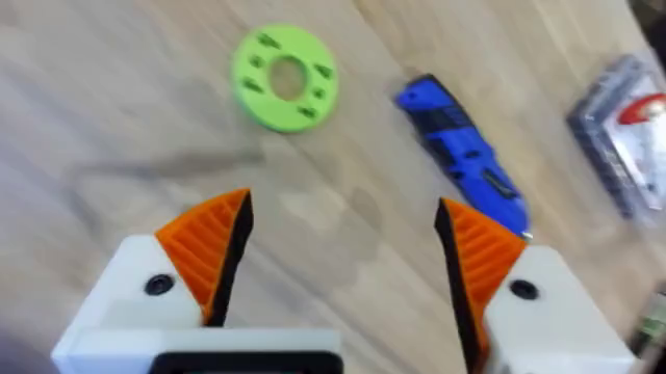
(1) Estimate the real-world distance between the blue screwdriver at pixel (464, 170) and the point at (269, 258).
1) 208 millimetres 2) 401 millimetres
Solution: 1
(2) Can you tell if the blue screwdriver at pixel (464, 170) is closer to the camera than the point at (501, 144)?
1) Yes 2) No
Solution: 1
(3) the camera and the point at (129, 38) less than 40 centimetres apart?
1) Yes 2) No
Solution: 1
